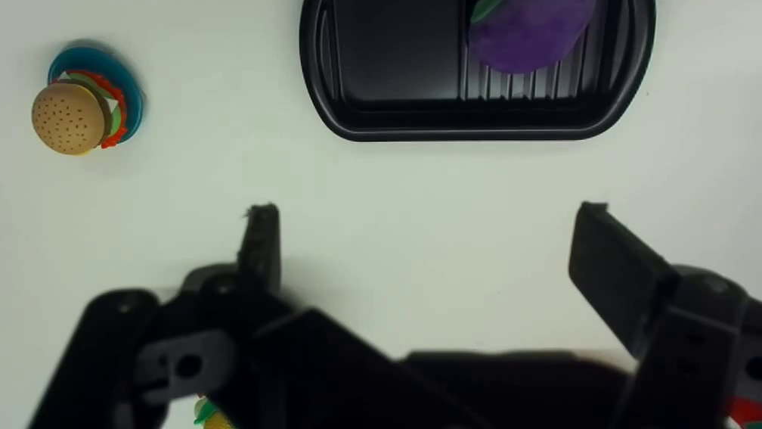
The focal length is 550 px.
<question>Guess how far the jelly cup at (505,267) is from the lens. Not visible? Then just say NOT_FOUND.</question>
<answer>NOT_FOUND</answer>
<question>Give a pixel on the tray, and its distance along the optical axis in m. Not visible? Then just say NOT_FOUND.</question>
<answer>(397,35), 0.463 m</answer>
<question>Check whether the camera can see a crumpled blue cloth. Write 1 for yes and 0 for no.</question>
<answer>0</answer>
